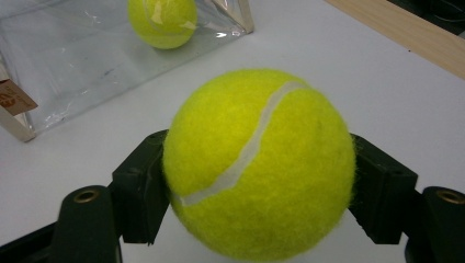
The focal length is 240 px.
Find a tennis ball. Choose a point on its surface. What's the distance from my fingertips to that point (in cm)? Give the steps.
Where the fingertips would meet: at (251, 145), depth ≈ 11.2 cm
Tennis ball: at (259, 156), depth ≈ 6.0 cm
Ahead = object depth − fingertip depth = 6.0 − 11.2 = -5.2 cm
Right of the fingertips ≈ -0.2 cm
Down from the fingertips ≈ 0.0 cm
Total distance = √(ahead² + right² + down²) = √((-5.2)² + (-0.2)² + 0.0²) = 5.2 cm
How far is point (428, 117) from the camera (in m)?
0.21
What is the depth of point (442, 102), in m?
0.22
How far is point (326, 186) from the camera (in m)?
0.06
